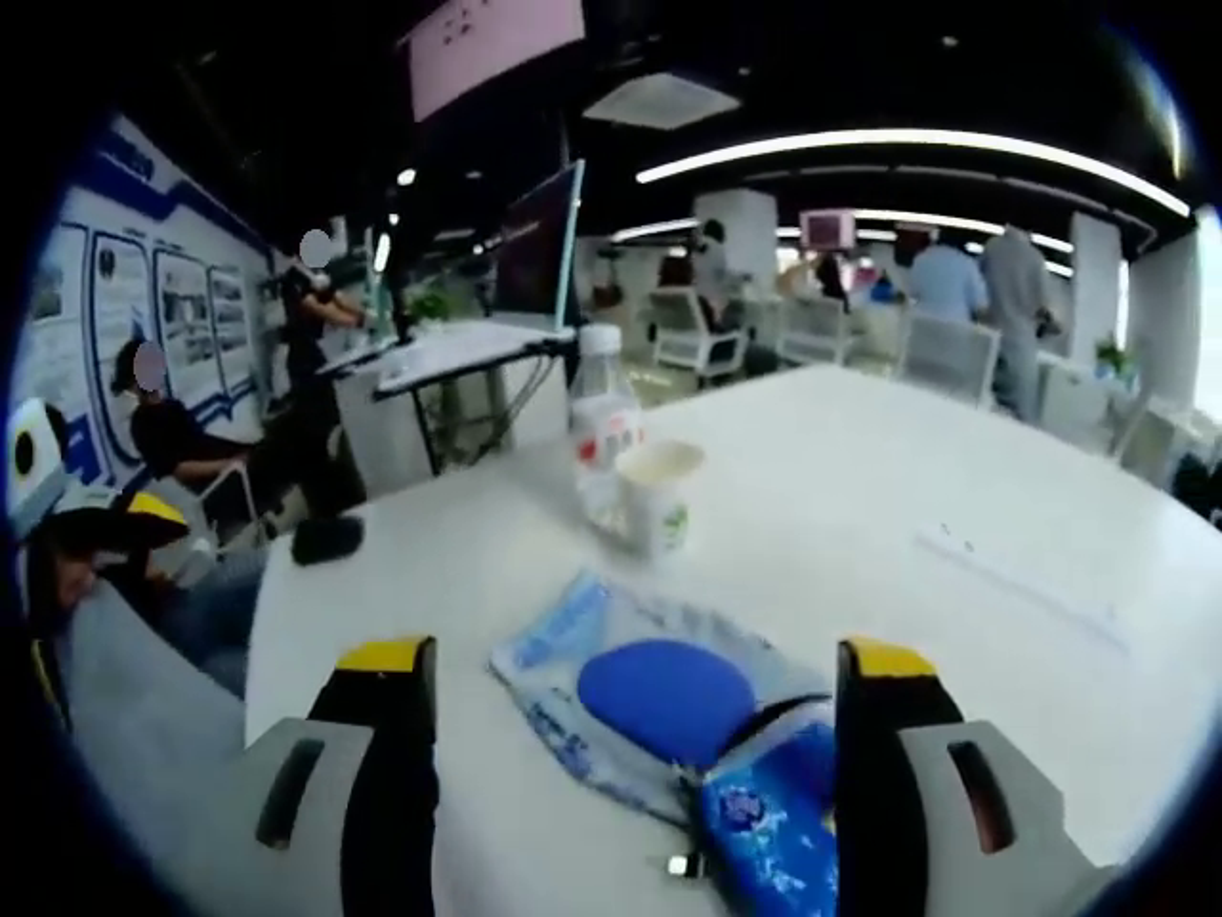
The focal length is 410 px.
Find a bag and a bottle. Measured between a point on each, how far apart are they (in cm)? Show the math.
Bag: at (554, 723), depth: about 19.0 cm
Bottle: at (602, 449), depth: about 33.4 cm
Offset in the image plane: about 15.7 cm
Depth offset = 33.4 - 19.0 = 14.4 cm
Distance = sqrt(offset in the image plane^2 + depth offset^2) = sqrt(15.7^2 + 14.4^2) = 21.3 cm
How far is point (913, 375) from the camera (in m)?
1.419
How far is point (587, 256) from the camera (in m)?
4.783
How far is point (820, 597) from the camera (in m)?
0.271
